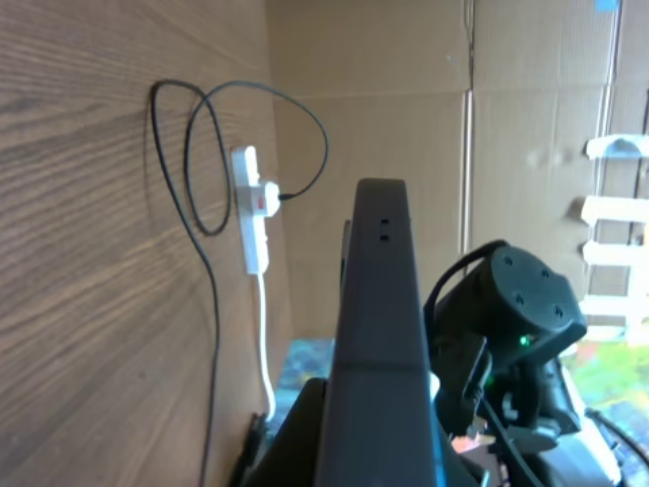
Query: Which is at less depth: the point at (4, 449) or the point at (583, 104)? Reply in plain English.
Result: The nearer one is the point at (4, 449).
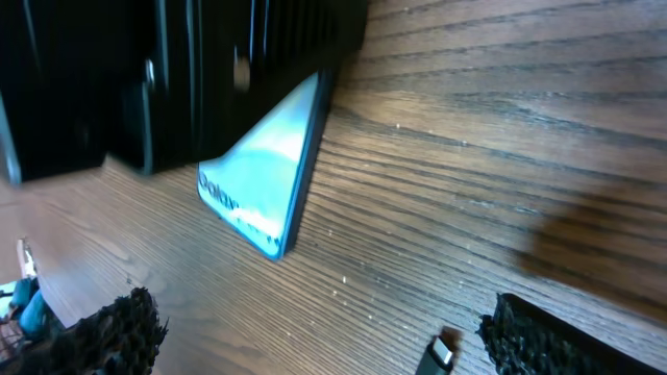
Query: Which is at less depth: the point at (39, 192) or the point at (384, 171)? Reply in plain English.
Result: The nearer one is the point at (384, 171).
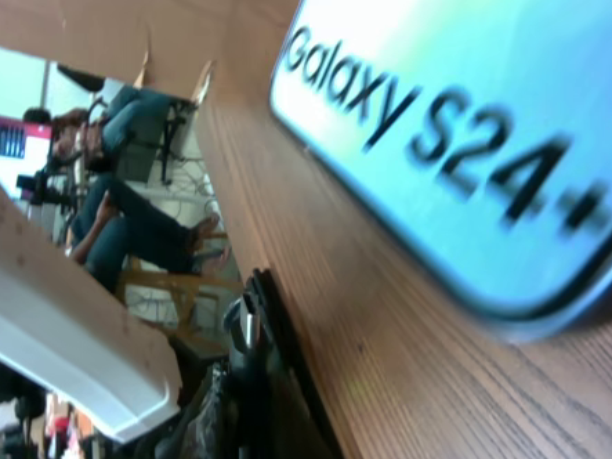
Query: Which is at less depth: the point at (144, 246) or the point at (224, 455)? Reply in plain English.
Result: The nearer one is the point at (224, 455).
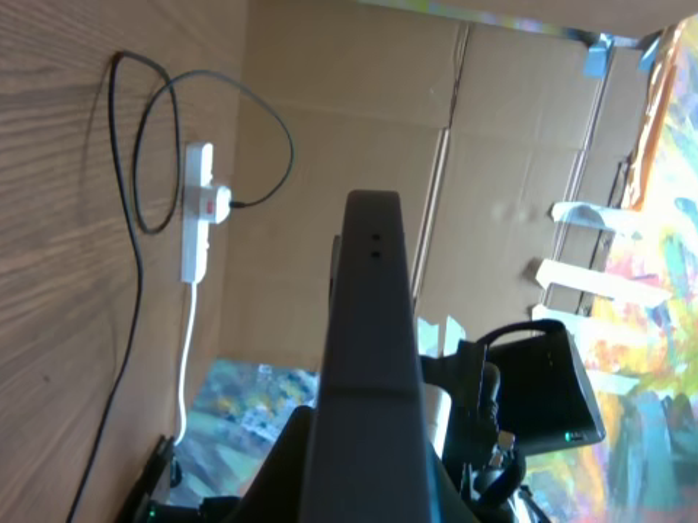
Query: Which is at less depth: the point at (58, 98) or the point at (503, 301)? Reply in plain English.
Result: The nearer one is the point at (58, 98).
